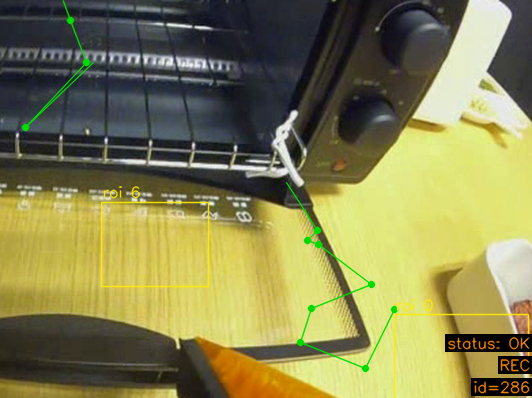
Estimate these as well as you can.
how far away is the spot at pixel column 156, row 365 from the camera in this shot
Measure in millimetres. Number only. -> 146
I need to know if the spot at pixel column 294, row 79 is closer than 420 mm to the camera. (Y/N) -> Y.
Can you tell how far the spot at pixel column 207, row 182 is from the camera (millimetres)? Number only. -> 267
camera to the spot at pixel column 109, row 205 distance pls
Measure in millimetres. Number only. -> 269
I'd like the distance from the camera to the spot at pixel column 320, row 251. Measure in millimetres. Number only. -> 299
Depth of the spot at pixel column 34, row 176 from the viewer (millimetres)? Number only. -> 256
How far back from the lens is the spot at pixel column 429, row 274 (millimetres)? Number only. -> 315
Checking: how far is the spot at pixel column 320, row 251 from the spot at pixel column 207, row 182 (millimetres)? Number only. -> 94
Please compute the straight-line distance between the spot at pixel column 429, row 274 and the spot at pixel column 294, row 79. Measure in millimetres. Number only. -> 188
